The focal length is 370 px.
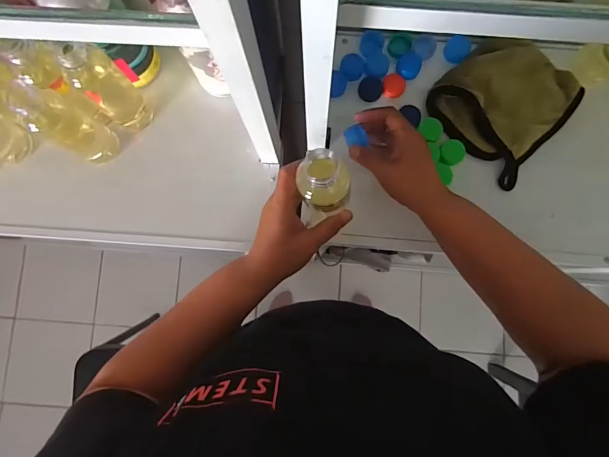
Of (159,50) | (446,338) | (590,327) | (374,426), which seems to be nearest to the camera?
(590,327)

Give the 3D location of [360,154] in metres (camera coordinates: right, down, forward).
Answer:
(0.066, -0.086, 0.427)

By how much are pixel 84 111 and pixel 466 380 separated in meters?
0.557

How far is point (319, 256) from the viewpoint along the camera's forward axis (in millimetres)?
1076

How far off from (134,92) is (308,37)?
30.7 cm

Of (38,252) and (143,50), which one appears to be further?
(38,252)

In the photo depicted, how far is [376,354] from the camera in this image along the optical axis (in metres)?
0.469

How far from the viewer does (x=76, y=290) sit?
1326 mm

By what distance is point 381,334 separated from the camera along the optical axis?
475 mm

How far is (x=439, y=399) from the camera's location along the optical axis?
16.81 inches

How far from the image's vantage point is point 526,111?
1.498 feet

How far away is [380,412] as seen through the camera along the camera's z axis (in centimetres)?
45.0

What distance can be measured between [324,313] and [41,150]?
0.435 metres

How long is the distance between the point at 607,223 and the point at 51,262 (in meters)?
1.652

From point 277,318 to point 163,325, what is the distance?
143 mm

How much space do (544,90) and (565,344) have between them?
0.310 m

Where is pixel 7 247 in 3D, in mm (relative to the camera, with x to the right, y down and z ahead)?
(-1021, 65, 1257)

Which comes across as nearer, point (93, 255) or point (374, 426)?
point (374, 426)

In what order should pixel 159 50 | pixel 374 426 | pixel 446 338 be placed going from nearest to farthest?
pixel 374 426
pixel 159 50
pixel 446 338

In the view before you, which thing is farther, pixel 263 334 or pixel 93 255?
pixel 93 255

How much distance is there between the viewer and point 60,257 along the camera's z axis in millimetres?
1277

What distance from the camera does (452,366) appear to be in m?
0.431

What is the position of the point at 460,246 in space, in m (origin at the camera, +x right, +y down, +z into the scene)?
(0.169, 0.019, 0.394)
